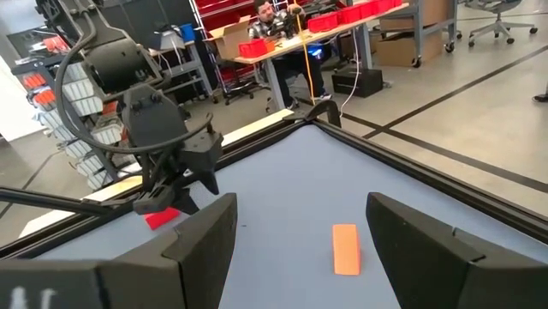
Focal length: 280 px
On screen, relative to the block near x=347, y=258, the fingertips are higher.
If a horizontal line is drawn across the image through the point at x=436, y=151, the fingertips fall below it.
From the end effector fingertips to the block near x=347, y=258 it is 252 mm.
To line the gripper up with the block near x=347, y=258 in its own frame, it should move 74 mm right and 172 mm down.
